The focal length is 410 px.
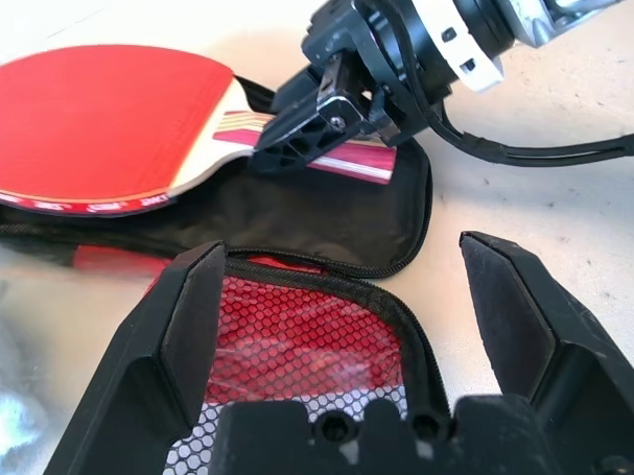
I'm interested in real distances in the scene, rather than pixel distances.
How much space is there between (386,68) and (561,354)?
151mm

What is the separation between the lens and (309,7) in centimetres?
35.9

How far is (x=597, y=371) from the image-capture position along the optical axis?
7.5 centimetres

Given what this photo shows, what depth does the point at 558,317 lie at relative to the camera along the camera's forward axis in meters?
0.084

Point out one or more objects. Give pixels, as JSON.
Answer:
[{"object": "mesh pocket", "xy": [295, 330]}]

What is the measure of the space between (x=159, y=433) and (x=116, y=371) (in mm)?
20

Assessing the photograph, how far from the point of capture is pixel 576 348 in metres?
0.078

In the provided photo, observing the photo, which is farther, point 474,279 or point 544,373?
point 474,279

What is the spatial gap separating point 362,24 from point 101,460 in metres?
0.184

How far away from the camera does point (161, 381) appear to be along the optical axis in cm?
8.3

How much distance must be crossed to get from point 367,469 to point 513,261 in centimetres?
6.8

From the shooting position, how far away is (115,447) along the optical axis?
70 mm

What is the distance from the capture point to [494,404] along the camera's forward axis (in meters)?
0.064

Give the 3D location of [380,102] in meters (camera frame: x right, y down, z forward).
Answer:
(0.031, -0.065, 0.198)

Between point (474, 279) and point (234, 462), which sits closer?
point (234, 462)

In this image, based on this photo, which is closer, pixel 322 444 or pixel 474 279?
pixel 322 444

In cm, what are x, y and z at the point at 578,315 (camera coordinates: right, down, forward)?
(5.4, 1.6, 8.5)

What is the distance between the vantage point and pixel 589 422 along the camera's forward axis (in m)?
0.076
